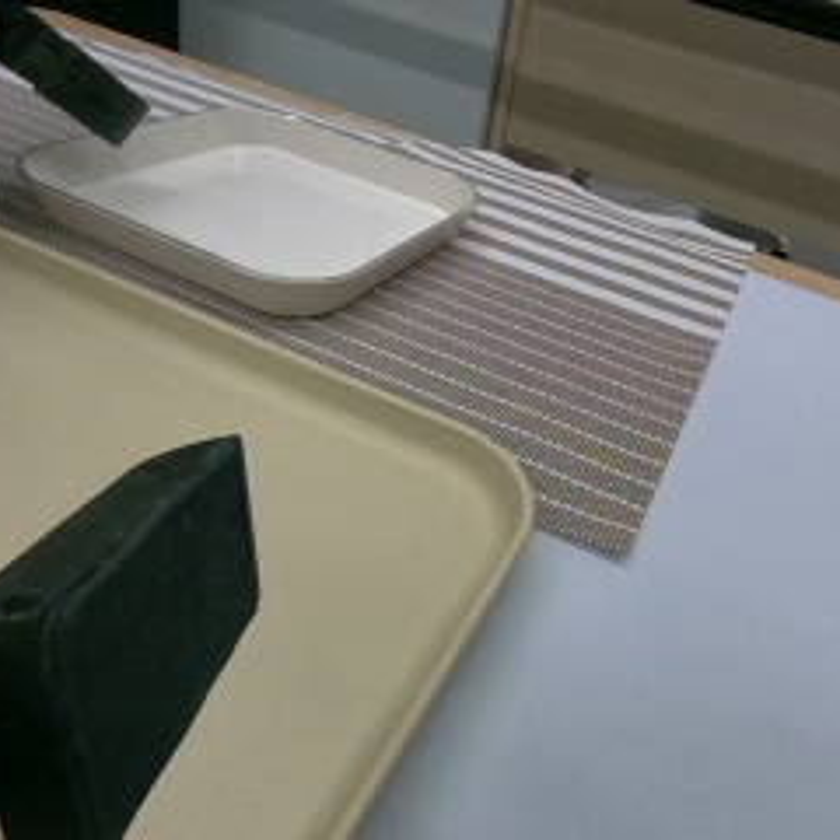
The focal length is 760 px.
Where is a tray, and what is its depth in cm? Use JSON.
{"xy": [246, 201], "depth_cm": 34.1}
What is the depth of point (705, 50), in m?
1.29
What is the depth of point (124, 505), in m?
0.07
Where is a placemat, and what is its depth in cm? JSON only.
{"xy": [547, 327], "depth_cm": 30.9}
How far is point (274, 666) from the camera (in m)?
0.16
